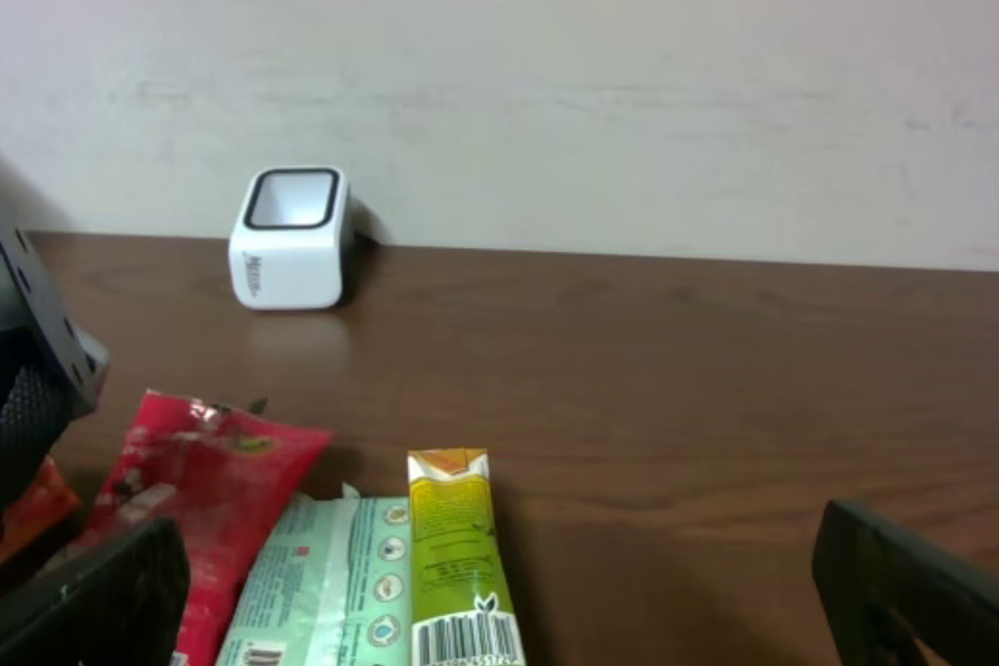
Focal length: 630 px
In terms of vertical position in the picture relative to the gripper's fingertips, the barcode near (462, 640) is further down.
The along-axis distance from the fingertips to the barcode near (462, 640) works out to 70 mm.
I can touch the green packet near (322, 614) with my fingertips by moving 67 mm to the left, 134 mm down and 108 mm forward.
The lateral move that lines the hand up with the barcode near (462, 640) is 9 mm to the left.
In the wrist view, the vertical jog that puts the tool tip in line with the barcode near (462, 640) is 101 mm down.
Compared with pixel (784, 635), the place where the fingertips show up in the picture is higher.
